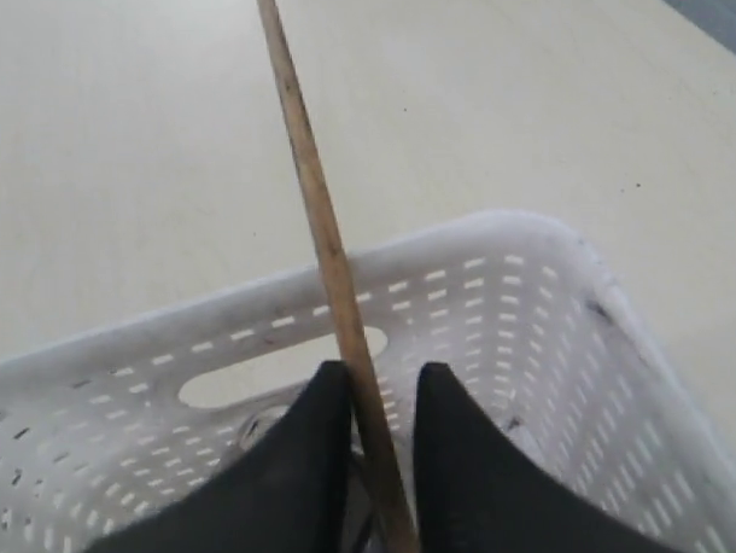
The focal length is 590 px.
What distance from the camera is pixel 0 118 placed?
13.53 inches

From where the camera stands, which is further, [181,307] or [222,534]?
[181,307]

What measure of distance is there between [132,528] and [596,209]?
8.74 inches

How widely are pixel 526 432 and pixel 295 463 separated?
0.13 metres

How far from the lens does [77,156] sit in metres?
0.31

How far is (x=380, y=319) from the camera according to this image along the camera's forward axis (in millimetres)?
146

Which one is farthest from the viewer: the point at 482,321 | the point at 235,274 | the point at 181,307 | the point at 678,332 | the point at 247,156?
the point at 247,156

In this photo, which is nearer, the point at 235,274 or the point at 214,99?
the point at 235,274

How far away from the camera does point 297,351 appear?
8.86 inches

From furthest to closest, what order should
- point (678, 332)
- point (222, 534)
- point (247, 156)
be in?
point (247, 156)
point (678, 332)
point (222, 534)

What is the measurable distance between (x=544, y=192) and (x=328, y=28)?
0.580 feet

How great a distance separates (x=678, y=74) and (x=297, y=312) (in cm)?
24.2

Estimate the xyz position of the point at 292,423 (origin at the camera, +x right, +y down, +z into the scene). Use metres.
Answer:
(-0.011, 0.022, 0.090)

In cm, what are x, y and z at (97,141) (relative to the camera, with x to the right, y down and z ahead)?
(-14.5, -7.2, 31.7)

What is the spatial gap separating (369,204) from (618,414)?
0.16 meters

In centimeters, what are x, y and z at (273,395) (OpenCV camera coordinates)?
(-2.5, 3.1, 15.9)

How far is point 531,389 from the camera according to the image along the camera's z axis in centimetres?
17.2

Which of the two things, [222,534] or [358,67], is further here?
[358,67]

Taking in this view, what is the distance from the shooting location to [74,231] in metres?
0.28

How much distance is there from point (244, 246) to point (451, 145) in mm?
106

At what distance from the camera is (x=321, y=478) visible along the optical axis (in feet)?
0.25

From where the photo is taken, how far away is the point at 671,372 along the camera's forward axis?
0.350 feet

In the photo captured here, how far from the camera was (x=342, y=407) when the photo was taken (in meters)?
0.10
